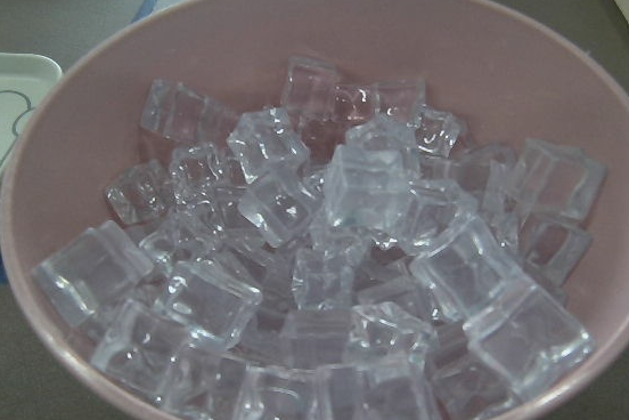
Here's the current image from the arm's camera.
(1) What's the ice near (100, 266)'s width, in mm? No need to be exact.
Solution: 20
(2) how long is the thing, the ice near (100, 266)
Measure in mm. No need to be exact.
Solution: 30
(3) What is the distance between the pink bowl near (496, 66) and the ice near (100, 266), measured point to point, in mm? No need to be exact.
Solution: 161
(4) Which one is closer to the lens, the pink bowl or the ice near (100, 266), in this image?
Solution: ice
